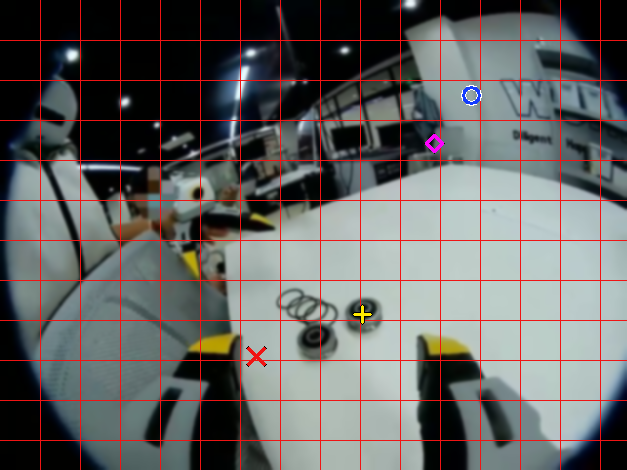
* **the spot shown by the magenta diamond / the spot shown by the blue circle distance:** 81cm.
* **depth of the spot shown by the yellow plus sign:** 22cm.
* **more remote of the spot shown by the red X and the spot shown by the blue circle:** The spot shown by the blue circle.
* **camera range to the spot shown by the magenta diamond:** 198cm.
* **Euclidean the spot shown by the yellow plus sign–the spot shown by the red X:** 14cm.
